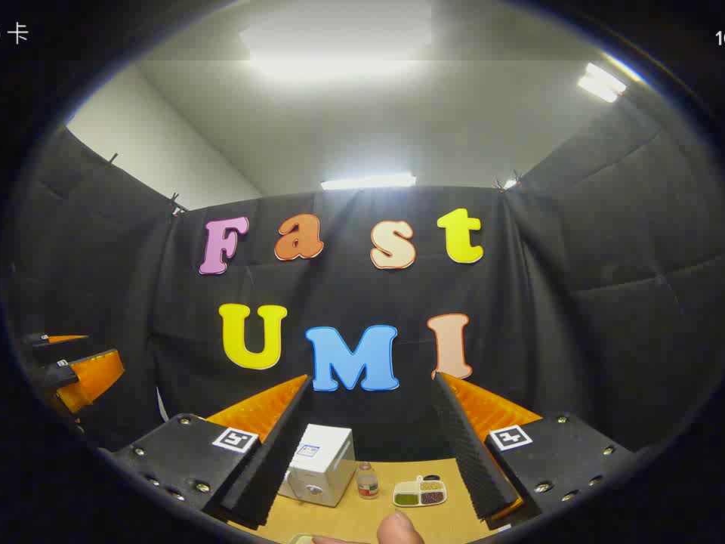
Give the depth of point <362, 331> relative to the camera. Answer in inches. A rough figure will do. -> Estimated at 32 inches.
camera to point <279, 324> distance pls
Answer in inches. A rough figure will do. -> 33 inches from the camera.
is point <273, 178> more distant from the lens than point <320, 321> -> Yes
Distance of point <572, 251> from the lens, in inches? A rough figure will do. -> Estimated at 22 inches.
